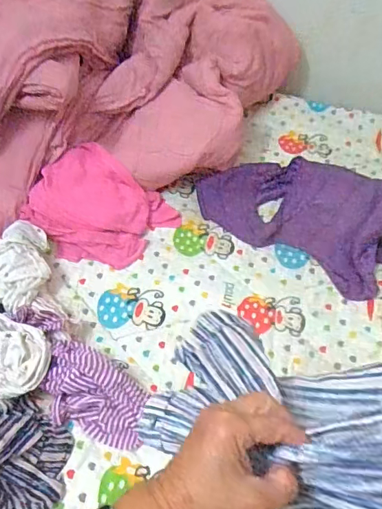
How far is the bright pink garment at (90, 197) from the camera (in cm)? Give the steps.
Edge pixels: (48, 165), (141, 257)
True span ≈ 31.6 cm
Span in pixels = √((141 − 48)² + (257 − 165)²) = 131 px
Focal length ≈ 470 px
Distance from the camera = focal length × true span ÷ span in pixels = 470 × 31.6 ÷ 131 = 113.4 cm
